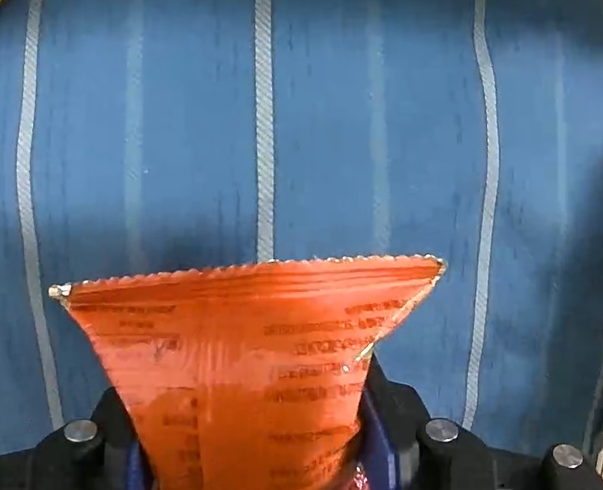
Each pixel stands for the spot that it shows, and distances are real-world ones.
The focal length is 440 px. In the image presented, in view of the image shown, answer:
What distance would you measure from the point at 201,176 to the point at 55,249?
0.167ft

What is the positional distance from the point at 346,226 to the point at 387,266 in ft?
0.17

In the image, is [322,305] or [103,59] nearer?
[322,305]

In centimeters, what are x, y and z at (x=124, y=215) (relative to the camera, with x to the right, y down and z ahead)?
(-5.2, -0.8, 12.2)

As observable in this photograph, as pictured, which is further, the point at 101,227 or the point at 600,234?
the point at 600,234

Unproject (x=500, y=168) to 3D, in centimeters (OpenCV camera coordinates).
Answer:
(6.9, -2.5, 13.9)

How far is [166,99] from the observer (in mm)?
119

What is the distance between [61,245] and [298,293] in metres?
0.08

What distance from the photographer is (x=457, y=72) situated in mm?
131

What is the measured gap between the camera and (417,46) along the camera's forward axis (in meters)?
0.13

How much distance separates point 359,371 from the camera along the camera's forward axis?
81mm

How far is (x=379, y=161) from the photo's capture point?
0.13 metres

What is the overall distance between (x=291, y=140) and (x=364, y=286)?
0.06 m

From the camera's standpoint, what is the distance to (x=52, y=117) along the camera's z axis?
11.3 centimetres

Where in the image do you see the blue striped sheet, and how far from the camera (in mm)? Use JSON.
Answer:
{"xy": [326, 102], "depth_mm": 127}

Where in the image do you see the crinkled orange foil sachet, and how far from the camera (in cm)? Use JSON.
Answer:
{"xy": [254, 389], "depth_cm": 7.6}

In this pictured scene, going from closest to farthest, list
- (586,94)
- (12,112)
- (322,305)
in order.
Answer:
(322,305) < (12,112) < (586,94)

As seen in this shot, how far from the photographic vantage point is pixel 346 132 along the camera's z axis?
0.13m

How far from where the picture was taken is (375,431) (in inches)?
3.21
